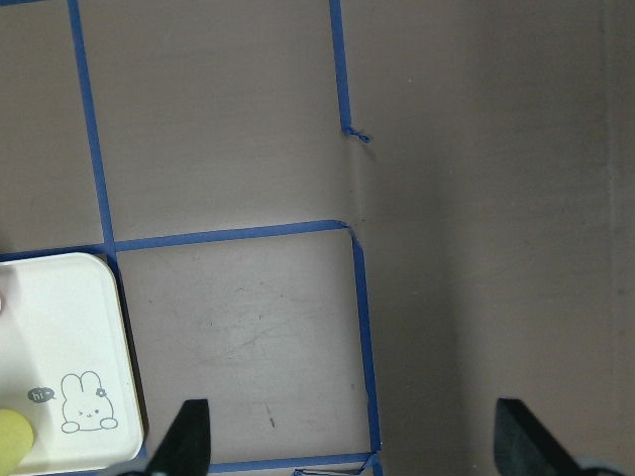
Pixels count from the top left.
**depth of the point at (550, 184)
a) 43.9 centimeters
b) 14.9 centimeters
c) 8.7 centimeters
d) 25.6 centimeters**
a

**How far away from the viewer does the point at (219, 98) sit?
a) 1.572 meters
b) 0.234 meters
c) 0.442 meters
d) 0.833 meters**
c

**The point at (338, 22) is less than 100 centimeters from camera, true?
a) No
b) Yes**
b

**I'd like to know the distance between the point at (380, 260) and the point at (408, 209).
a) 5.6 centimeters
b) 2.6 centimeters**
a

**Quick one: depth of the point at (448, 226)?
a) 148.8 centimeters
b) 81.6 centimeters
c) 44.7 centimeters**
c

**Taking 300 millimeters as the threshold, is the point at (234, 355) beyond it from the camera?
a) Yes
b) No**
a

